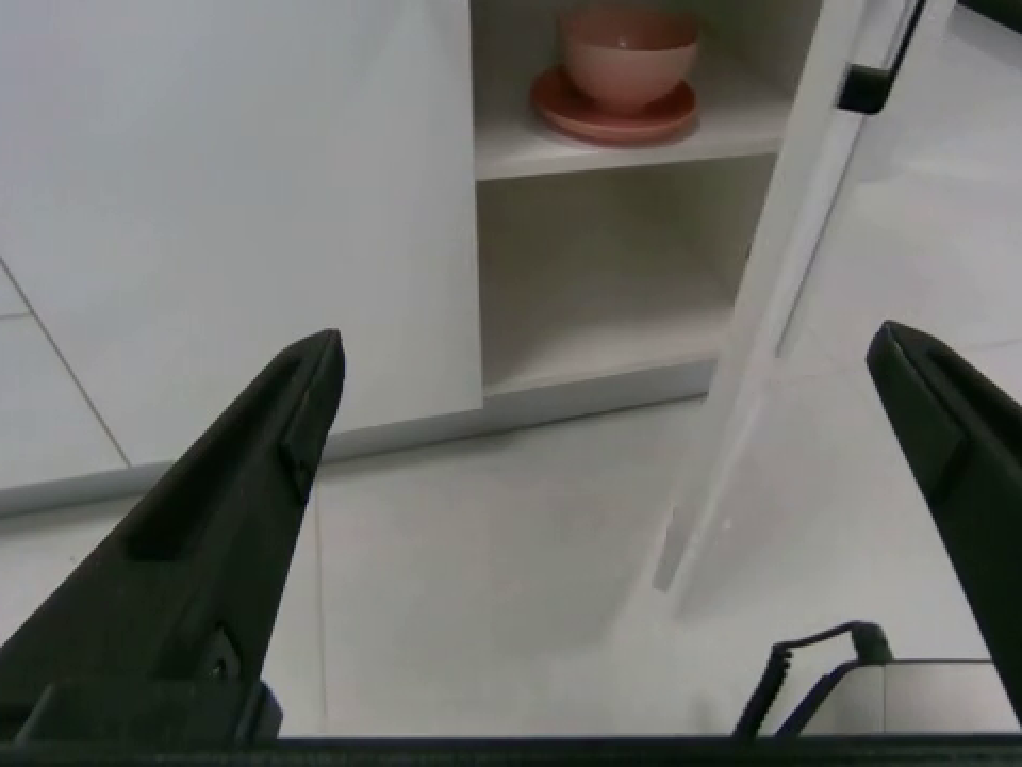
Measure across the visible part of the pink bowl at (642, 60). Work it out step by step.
Physical size ≈ 10.7 cm
Edges: (565, 60), (693, 60)
Size in the image = 693 - 565 = 128 px
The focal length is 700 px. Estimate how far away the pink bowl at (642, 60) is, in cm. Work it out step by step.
Depth = focal length * physical size / size in the image = 700 * 10.7 / 128 = 58.5 cm
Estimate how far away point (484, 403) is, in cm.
82.1
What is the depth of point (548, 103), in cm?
60.8
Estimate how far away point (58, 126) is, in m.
0.49
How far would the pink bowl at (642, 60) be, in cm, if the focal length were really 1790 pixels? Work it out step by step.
Depth = focal length * physical size / size in the image = 1790 * 10.7 / 128 = 149.6 cm
